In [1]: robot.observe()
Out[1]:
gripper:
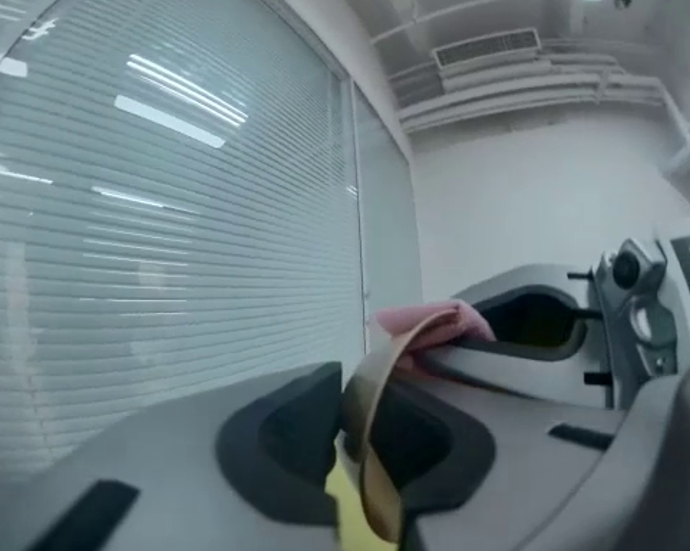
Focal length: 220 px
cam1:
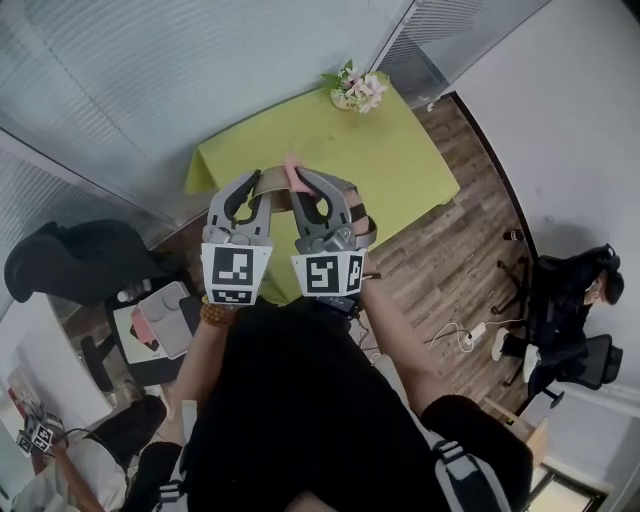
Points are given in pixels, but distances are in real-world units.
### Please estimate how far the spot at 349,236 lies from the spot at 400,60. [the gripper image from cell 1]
About 206.8 cm.

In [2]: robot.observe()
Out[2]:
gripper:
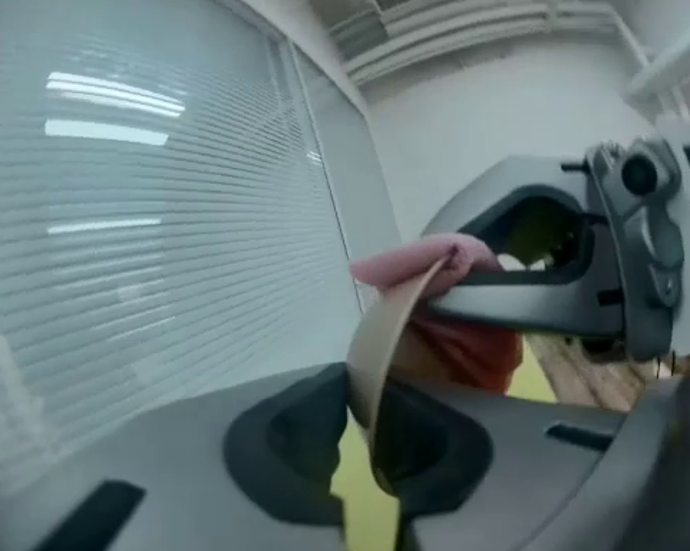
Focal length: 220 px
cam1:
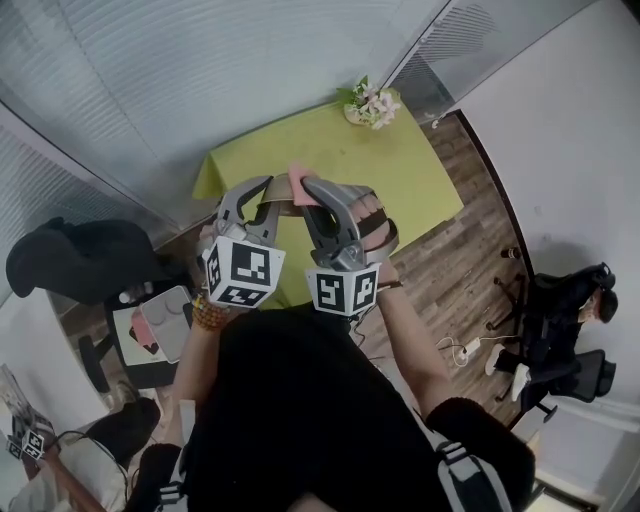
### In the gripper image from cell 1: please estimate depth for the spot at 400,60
About 147.4 cm.

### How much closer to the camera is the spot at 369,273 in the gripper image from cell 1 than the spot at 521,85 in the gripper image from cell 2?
22.8 cm.

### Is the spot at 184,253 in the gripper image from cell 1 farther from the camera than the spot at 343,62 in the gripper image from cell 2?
Nope.

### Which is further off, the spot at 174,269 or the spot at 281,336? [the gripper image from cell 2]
The spot at 281,336.

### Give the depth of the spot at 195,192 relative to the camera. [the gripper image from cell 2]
About 36.8 cm.

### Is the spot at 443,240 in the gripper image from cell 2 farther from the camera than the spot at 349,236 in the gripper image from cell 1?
Nope.

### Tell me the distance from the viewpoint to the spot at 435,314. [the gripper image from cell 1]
About 10.9 cm.

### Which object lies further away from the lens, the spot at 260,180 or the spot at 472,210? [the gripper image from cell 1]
The spot at 472,210.

